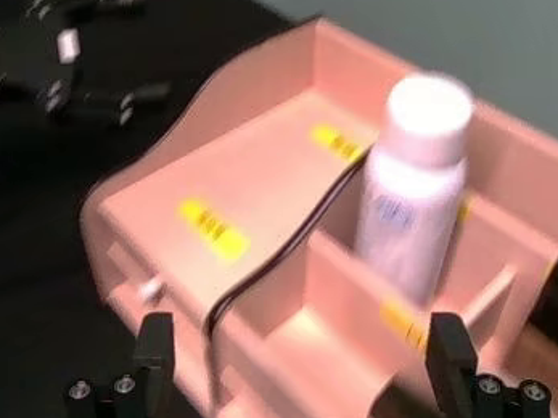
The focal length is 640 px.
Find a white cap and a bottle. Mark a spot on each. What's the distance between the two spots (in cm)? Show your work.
White cap: at (428, 114), depth: about 25.3 cm
Bottle: at (414, 177), depth: about 26.3 cm
Gap across the image: about 2.6 cm
Depth gap = 26.3 - 25.3 = 1.0 cm
Total distance = sqrt(gap across the image^2 + depth gap^2) = sqrt(2.6^2 + 1.0^2) = 2.8 cm
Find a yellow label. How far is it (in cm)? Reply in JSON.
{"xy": [229, 243], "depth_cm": 33.7}
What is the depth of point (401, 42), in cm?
59.6
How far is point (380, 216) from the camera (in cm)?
28.1
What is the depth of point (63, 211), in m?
0.467
